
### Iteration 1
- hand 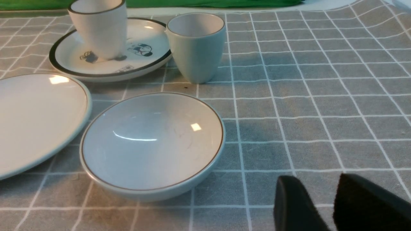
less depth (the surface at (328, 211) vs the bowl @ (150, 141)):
The surface at (328, 211)

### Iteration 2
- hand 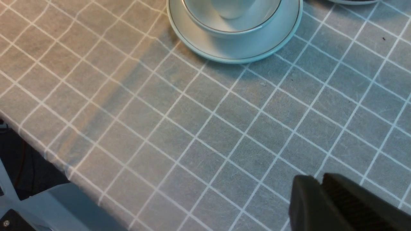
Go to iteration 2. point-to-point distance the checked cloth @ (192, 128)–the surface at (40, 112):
19.7 cm
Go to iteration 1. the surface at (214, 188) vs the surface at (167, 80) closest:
The surface at (214, 188)
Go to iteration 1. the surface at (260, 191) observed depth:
26.0 cm
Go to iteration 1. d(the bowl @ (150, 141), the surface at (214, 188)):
8.8 cm
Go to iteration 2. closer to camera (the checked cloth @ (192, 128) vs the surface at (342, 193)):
The surface at (342, 193)
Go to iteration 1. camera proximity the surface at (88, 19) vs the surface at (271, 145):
The surface at (271, 145)
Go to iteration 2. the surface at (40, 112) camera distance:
37.7 cm
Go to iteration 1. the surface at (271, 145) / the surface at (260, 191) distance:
5.8 cm
